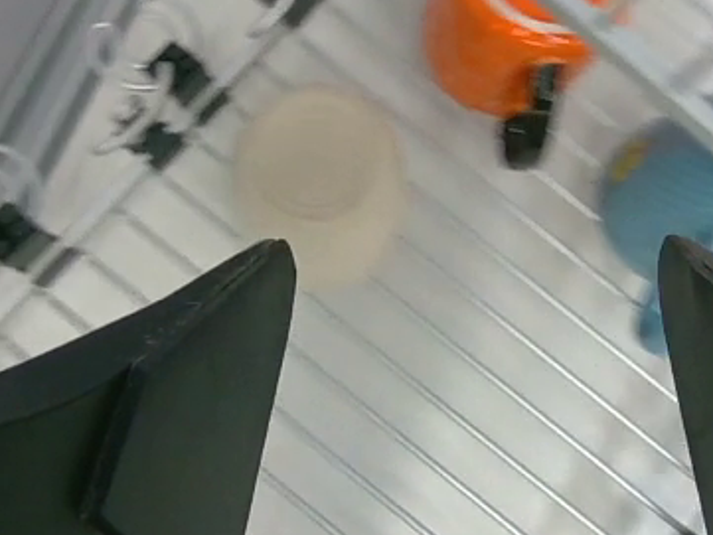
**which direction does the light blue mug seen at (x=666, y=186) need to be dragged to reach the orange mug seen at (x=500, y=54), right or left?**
Left

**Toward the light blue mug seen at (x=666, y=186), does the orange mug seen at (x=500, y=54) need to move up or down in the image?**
Down

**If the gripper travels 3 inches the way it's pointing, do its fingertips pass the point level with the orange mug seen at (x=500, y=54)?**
Nope

